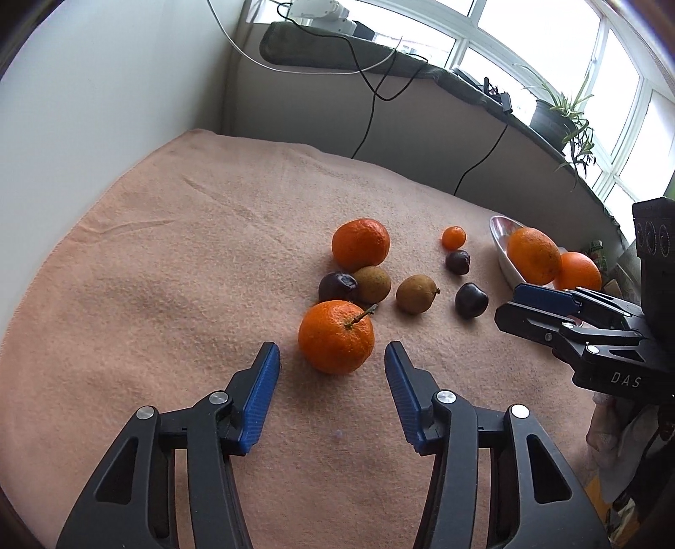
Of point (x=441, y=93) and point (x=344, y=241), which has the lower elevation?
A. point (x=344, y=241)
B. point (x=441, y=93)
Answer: A
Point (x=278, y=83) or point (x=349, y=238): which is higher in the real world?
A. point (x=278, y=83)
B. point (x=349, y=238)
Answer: A
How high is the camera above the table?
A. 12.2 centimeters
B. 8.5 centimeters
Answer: A
